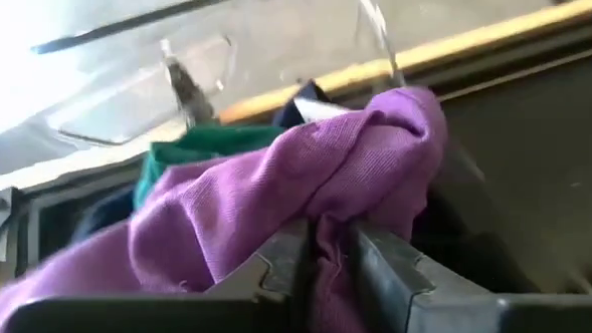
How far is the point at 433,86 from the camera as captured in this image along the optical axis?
8.48 inches

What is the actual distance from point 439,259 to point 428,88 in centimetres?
11.1

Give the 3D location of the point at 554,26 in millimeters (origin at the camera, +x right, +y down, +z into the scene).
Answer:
(173, -94, 214)

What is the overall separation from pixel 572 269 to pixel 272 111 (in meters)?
0.192

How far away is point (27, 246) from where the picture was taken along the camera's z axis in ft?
0.651

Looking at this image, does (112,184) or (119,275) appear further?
(112,184)

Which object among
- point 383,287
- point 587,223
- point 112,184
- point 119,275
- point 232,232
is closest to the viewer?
point 383,287

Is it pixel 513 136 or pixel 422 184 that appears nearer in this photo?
pixel 422 184

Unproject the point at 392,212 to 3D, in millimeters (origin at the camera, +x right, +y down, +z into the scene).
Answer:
(30, 14, 100)

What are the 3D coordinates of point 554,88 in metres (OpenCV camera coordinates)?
(0.169, -0.051, 0.209)

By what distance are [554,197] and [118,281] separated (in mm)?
222

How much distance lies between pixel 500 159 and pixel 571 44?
0.099 meters

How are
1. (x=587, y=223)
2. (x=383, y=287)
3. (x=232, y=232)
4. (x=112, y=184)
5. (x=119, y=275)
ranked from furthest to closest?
(x=112, y=184) → (x=587, y=223) → (x=119, y=275) → (x=232, y=232) → (x=383, y=287)

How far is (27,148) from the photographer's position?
9.46 inches

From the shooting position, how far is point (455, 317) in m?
0.045

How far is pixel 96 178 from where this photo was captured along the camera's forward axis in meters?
0.216

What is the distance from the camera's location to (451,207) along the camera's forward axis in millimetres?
186

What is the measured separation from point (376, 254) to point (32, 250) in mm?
218

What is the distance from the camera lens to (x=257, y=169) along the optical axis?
102mm

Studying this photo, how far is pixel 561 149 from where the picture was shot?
7.55 inches

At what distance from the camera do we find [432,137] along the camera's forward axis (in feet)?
0.319

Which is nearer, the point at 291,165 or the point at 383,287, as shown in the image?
the point at 383,287
